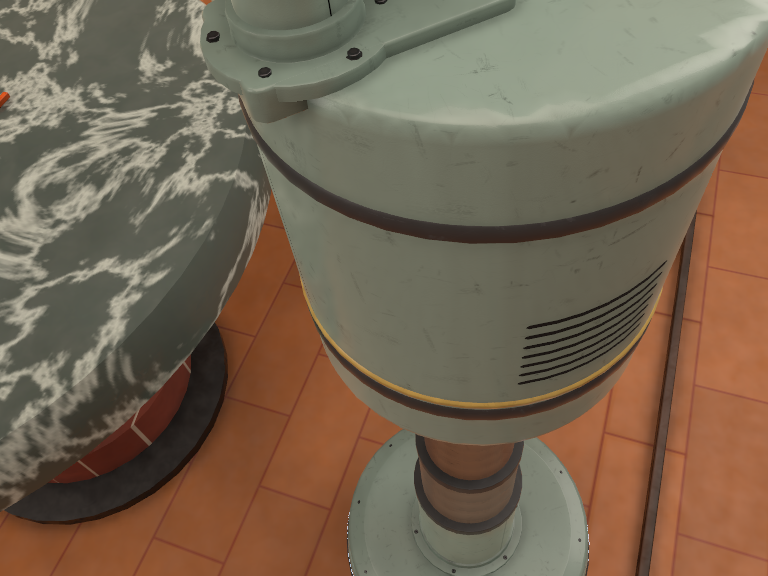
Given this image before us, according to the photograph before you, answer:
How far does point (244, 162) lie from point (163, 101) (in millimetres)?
205

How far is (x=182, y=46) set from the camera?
117.9cm

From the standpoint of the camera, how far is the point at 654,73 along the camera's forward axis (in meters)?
0.274

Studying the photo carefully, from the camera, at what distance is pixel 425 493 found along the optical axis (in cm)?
102.4

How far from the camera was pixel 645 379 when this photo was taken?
1637 millimetres

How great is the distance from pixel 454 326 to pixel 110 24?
1115 millimetres

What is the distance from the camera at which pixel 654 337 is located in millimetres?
1698

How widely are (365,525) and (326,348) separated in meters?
0.767

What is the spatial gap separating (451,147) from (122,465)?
1.520 m

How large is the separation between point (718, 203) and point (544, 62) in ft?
6.083

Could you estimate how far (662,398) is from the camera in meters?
1.577

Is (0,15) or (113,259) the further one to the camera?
(0,15)

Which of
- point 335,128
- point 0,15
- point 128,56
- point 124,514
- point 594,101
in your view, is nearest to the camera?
point 594,101

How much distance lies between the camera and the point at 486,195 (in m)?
0.300

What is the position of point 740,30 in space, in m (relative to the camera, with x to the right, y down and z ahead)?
(0.149, -0.107, 0.285)

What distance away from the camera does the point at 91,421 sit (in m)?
0.846

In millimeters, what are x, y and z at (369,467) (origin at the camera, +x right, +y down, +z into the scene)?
(-28, 343, 1304)

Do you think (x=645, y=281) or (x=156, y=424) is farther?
(x=156, y=424)

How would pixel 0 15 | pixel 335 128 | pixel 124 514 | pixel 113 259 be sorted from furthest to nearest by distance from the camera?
pixel 124 514, pixel 0 15, pixel 113 259, pixel 335 128

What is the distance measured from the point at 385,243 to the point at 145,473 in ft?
4.653

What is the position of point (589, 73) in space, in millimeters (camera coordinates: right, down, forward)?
(83, -87, 277)

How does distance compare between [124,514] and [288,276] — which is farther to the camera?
[288,276]

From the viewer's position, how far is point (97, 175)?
101.8cm
